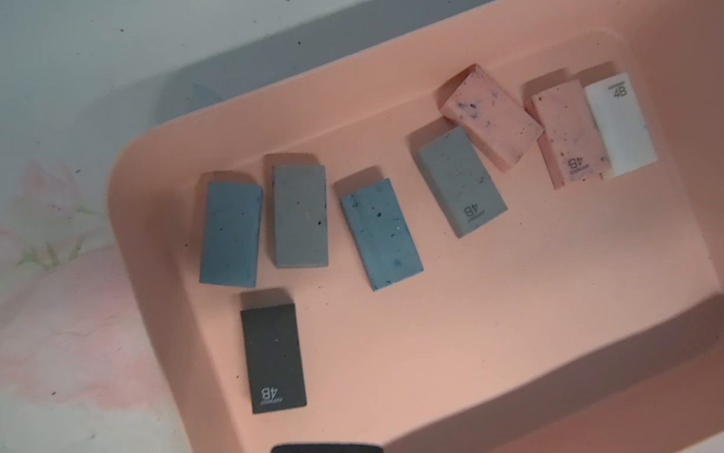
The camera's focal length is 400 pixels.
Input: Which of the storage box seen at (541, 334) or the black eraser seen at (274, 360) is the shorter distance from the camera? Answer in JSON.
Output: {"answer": "black eraser"}
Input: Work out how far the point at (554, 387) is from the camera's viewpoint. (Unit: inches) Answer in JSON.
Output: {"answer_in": 8}
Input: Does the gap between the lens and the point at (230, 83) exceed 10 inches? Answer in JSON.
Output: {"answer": false}
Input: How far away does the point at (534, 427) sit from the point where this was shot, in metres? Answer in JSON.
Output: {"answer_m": 0.19}
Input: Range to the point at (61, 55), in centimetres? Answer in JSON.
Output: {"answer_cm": 19}
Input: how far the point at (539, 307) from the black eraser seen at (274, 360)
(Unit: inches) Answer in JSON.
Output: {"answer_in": 5}
